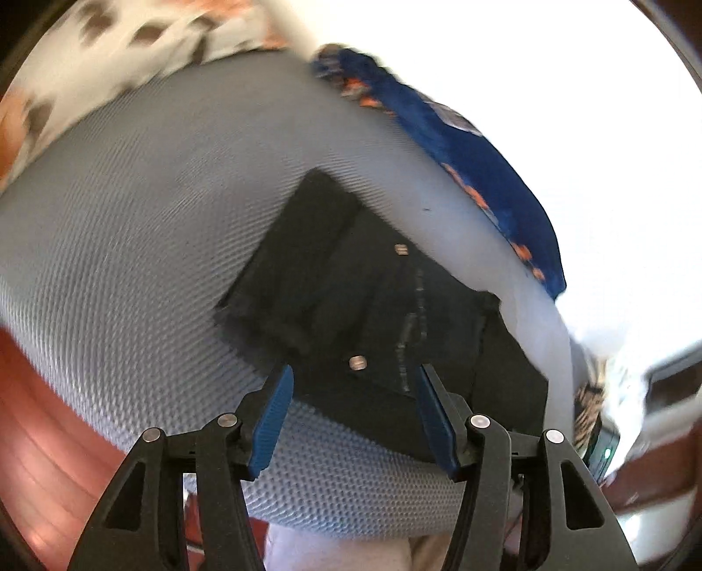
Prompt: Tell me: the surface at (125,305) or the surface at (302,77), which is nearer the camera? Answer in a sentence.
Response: Pretty sure it's the surface at (125,305).

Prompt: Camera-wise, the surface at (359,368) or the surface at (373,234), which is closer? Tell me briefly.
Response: Going with the surface at (359,368).

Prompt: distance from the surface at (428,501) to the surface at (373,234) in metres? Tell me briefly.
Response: Approximately 0.240 m.

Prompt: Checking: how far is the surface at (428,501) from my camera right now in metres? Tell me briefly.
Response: Estimated at 0.184 m.

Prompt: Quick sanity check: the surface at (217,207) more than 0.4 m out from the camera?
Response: No

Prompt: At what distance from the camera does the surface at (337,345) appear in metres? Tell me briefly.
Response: Roughly 0.169 m from the viewpoint.

